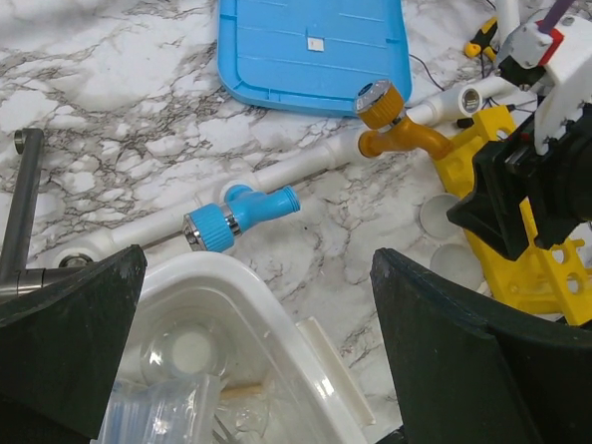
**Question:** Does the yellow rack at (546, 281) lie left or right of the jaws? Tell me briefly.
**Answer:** With the gripper as reference, the yellow rack at (546, 281) sits to the right.

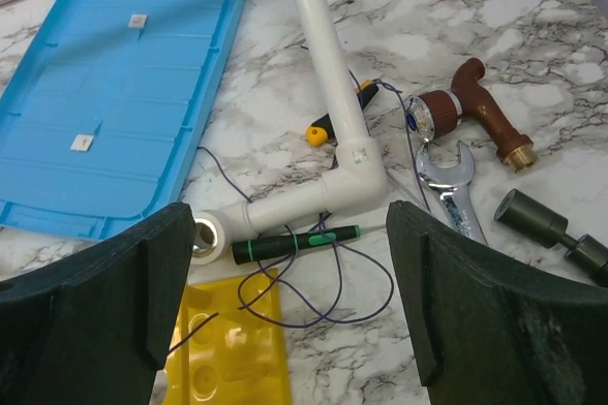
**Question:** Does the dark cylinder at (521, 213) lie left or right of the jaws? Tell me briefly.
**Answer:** With the gripper as reference, the dark cylinder at (521, 213) sits to the right.

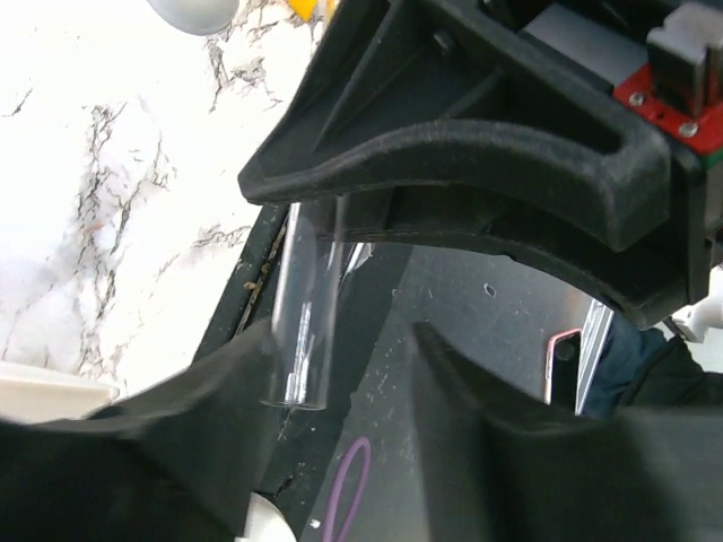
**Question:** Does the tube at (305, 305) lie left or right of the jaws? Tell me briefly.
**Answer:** With the gripper as reference, the tube at (305, 305) sits to the left.

